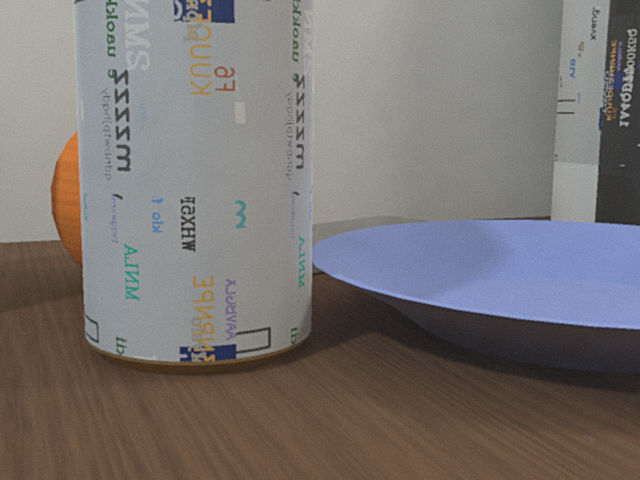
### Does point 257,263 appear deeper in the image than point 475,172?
Nope

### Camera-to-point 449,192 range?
20.0 inches from the camera.

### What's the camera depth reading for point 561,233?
About 13.5 inches from the camera.

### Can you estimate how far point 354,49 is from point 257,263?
My estimate is 11.4 inches.

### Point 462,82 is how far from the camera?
Approximately 19.7 inches.

